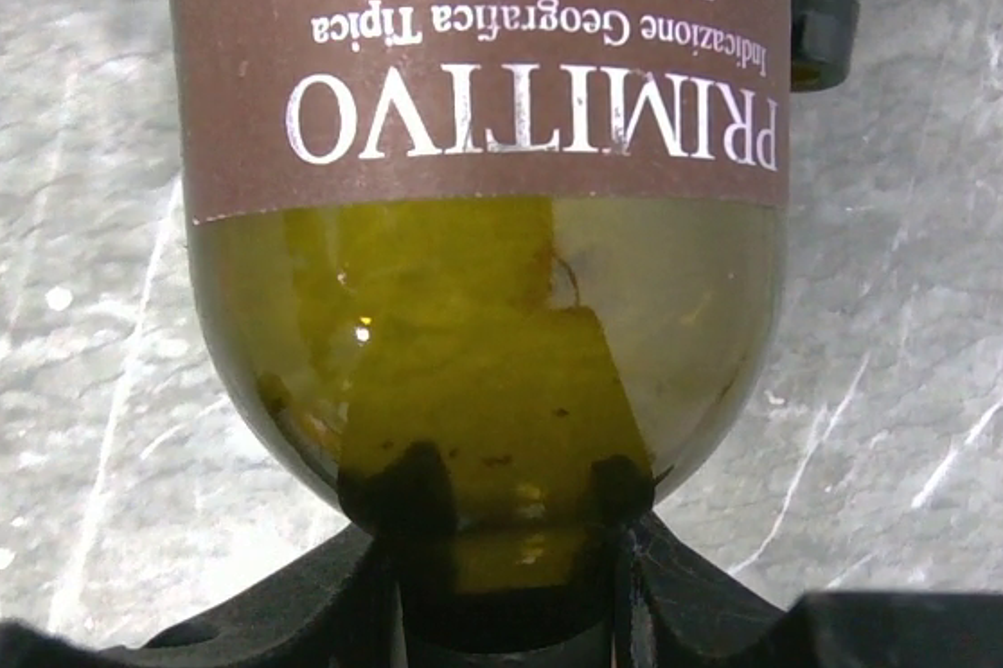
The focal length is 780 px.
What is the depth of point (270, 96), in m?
0.080
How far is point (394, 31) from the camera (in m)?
0.074
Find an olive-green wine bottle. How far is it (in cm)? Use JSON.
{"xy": [488, 160], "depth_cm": 7.5}
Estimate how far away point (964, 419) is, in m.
0.271
